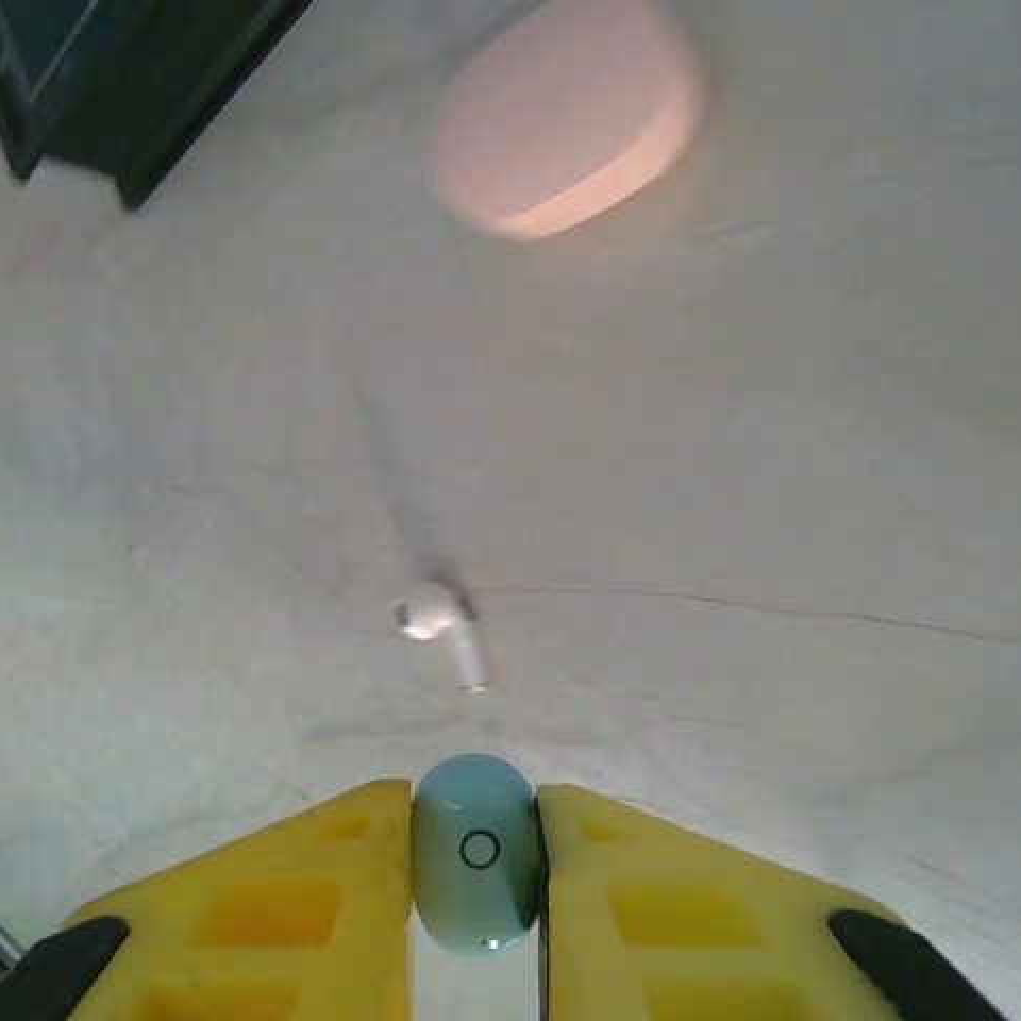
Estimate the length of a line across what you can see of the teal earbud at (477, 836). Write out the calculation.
Actual size ~ 2.0 cm
Edge pixels: (477, 754), (477, 953)
Apparent size = 953 - 754 = 199 px
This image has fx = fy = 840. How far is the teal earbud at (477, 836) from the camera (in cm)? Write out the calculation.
Depth = focal length * actual size / apparent size = 840 * 2.0 / 199 = 8.4 cm
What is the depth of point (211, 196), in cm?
27.4
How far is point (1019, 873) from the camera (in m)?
0.157
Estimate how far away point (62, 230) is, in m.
0.322
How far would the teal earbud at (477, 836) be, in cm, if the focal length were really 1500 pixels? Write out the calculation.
Depth = focal length * actual size / apparent size = 1500 * 2.0 / 199 = 15.1 cm
